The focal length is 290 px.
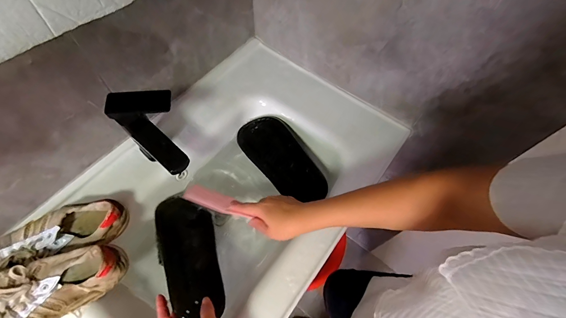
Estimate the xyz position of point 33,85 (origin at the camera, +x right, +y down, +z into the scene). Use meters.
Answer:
(-0.358, -0.106, 0.412)

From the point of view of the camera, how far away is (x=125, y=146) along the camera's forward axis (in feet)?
1.98

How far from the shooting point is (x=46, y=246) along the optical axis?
487 millimetres

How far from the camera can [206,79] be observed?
0.71m

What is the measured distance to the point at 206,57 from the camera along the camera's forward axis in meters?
0.68

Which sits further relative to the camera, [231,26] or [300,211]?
[231,26]

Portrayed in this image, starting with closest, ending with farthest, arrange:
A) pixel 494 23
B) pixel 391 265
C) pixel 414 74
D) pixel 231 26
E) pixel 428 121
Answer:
pixel 494 23 → pixel 414 74 → pixel 428 121 → pixel 231 26 → pixel 391 265

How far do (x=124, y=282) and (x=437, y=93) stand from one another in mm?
718

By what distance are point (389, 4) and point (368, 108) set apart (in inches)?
9.56

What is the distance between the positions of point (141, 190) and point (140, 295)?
7.89 inches

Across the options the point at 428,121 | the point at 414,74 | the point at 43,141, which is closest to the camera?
the point at 43,141

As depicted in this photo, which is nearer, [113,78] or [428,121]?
[113,78]

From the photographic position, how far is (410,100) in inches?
23.95

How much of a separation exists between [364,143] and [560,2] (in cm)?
36.1

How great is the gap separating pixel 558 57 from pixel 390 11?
0.25 m

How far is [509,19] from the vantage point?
40.8cm

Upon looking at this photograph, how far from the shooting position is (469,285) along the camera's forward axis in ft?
0.74

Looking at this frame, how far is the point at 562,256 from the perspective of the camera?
0.617 feet

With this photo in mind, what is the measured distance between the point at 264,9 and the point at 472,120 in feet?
1.72

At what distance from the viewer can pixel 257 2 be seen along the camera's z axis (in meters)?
0.70

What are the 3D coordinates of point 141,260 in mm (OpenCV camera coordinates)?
(-296, 212, 598)

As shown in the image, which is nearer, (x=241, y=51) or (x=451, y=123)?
(x=451, y=123)

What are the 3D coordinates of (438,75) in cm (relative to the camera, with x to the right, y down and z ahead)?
(29.0, -15.6, 53.5)
